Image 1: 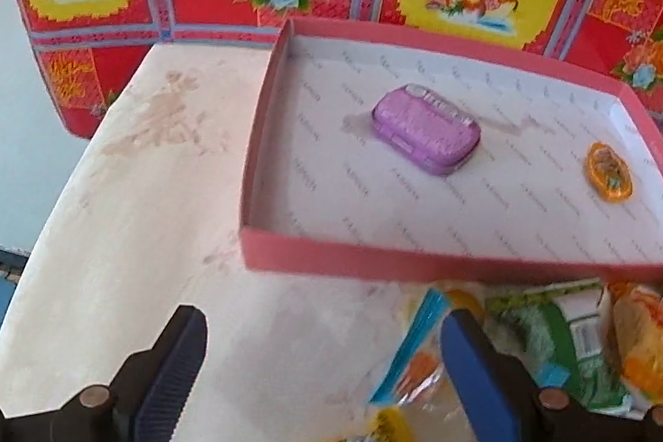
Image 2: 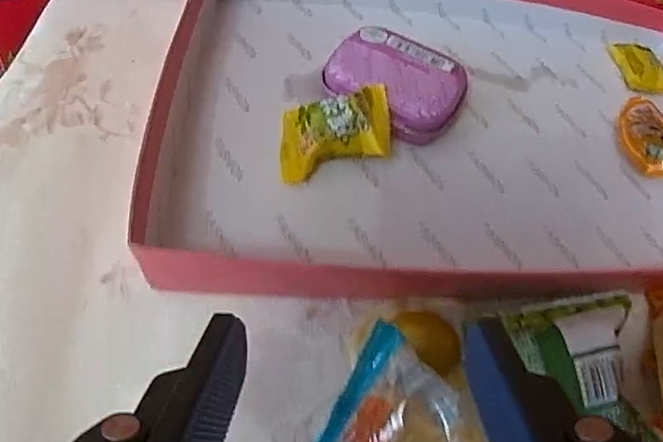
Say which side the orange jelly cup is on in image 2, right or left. right
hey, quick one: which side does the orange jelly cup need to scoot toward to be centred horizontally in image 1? left
